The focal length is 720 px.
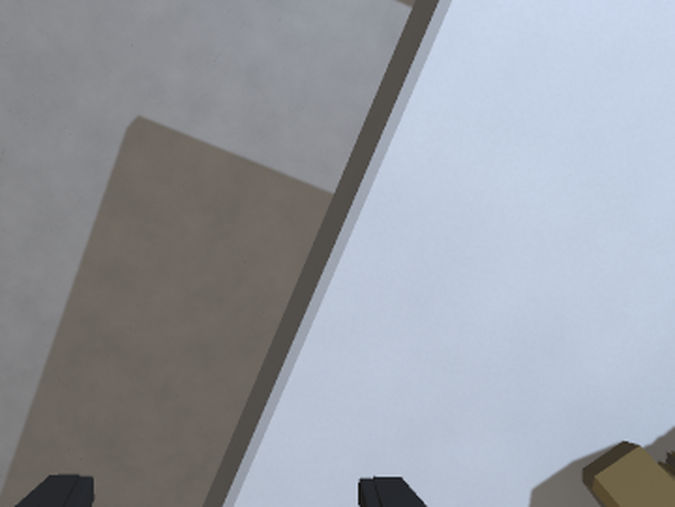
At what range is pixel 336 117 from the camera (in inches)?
42.38

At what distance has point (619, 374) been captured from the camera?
0.556 ft

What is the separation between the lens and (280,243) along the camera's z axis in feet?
3.627

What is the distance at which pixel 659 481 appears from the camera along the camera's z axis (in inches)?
5.92

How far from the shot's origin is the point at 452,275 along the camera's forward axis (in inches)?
6.25

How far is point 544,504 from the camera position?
175 millimetres

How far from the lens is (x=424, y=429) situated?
0.545ft

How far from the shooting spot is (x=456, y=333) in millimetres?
162
